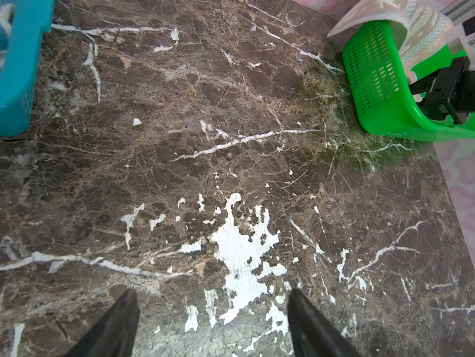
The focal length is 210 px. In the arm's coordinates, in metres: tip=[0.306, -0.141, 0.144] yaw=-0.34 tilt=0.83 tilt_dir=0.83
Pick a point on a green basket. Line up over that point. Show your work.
Green basket: pixel (390, 115)
Spot straight below the gripper: (157, 271)
Gap right in the picture: about 0.373 m
Gap up in the picture: about 0.226 m
Picture right, in the arm's axes = (cos(yaw), sin(yaw)) = (cos(-0.34), sin(-0.34)) = (0.943, -0.333)
Picture up, in the arm's axes = (-sin(yaw), cos(yaw)) = (0.333, 0.943)
Move = gap right * picture right + gap up * picture up = 0.373 * (0.943, -0.333) + 0.226 * (0.333, 0.943) = (0.427, 0.089) m
New position = tip + move = (0.306, -0.141) + (0.427, 0.089) = (0.733, -0.052) m
Length of the move = sqrt(0.427^2 + 0.089^2) = 0.436 m
Lined up already (within 0.02 m)? 0.436 >= 0.02, so no
